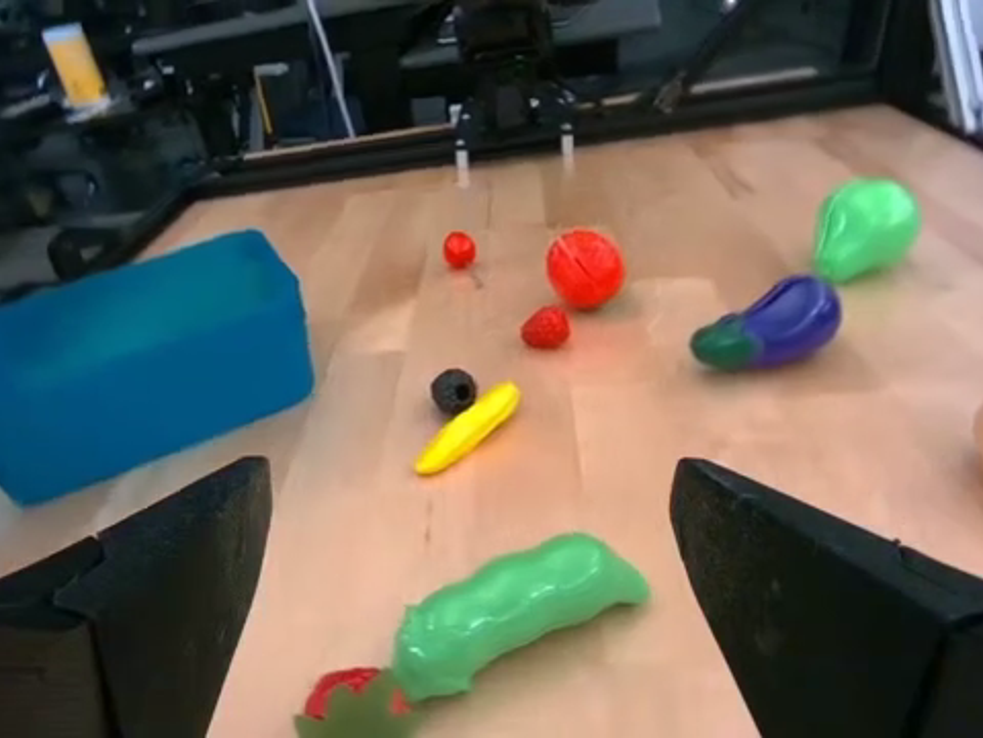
Sorting by position in the frame with the lowest in the image listed first, which of the blue tupperware @ (123, 380) or the green cucumber @ (523, 611) comes first?
[a] the blue tupperware
[b] the green cucumber

b

Holding the gripper still, which way must the blue tupperware @ (123, 380) be shifted, right or left as the camera sees it, to end up at the gripper?
[a] left
[b] right

b

If the camera's far clipping plane were pulled steadily inward, which of the green cucumber @ (523, 611) or the blue tupperware @ (123, 380) would get clipped first?
[a] the blue tupperware
[b] the green cucumber

a

Someone says the green cucumber @ (523, 611) is farther from the camera than the blue tupperware @ (123, 380). Are they right?
[a] yes
[b] no

b

After applying np.flipud to the image, which would appear higher, the green cucumber @ (523, 611) or the blue tupperware @ (123, 380)?
[a] the green cucumber
[b] the blue tupperware

a

Someone behind the camera has a finger on the blue tupperware @ (123, 380). Should I tell them to slide it right or left to reach the green cucumber @ (523, 611)?
[a] right
[b] left

a

